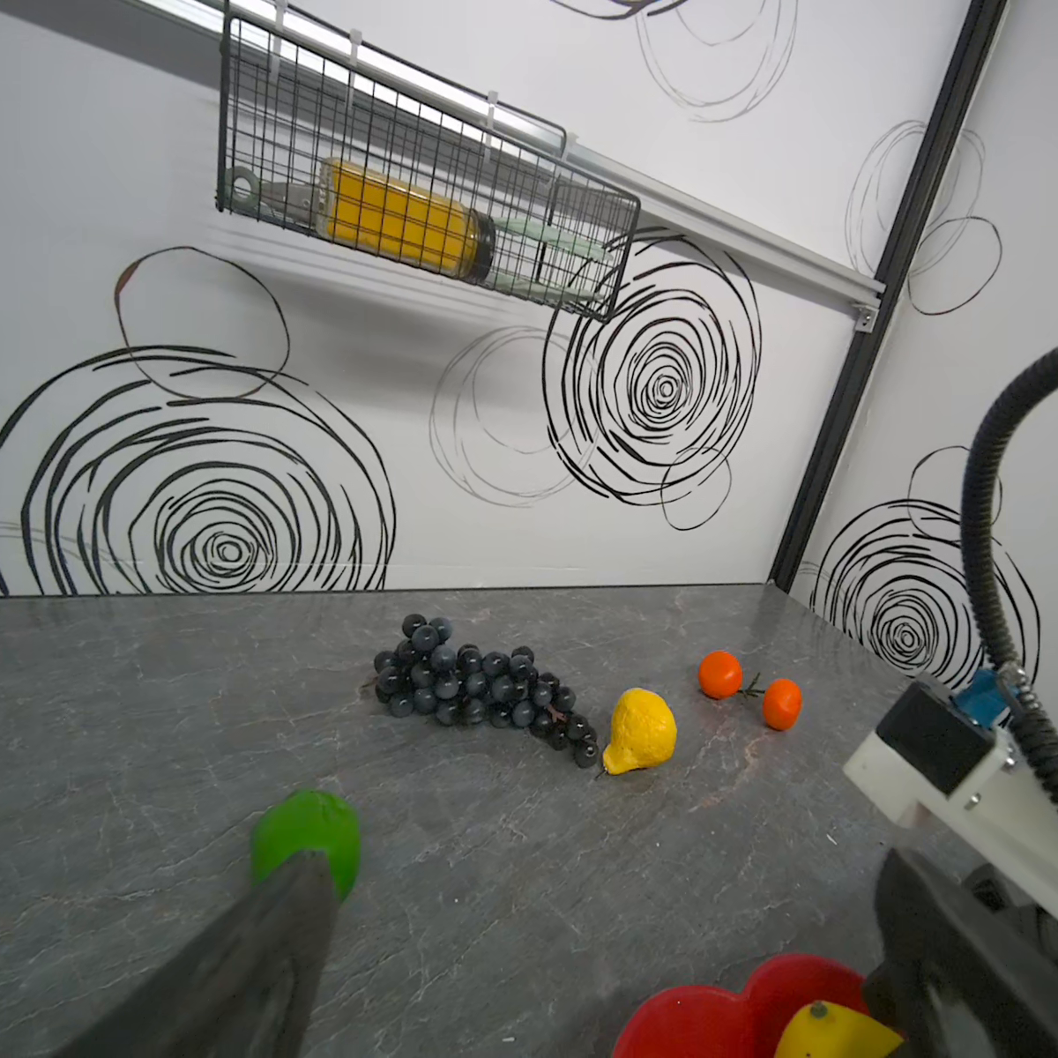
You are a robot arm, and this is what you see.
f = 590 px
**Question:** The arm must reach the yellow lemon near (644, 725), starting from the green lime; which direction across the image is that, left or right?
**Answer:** Right

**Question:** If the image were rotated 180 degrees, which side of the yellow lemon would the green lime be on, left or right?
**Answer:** Right

